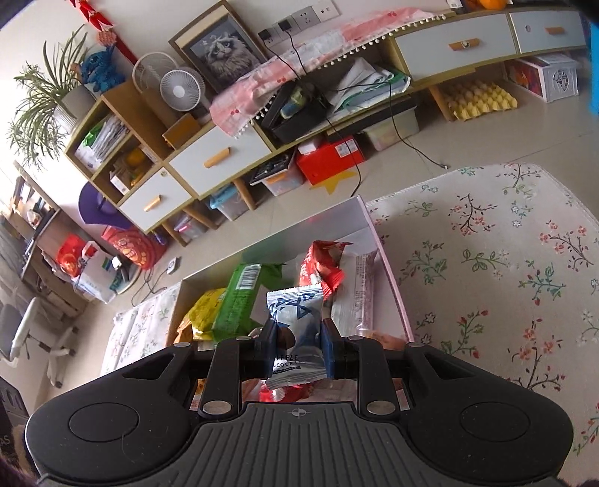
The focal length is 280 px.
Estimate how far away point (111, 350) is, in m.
0.45
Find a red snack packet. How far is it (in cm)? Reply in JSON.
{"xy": [319, 266], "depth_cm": 22.7}
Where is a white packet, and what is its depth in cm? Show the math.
Pixel: (352, 301)
Edge pixels: (336, 292), (373, 294)
Size in pixels = √((373 - 336)² + (294 - 292)²) = 37 px
Physical size ≈ 3.2 cm
Depth = focal length × physical size / size in pixels = 280 × 3.2 / 37 = 24.2 cm
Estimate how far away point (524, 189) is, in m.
0.22
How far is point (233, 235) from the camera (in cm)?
114.6
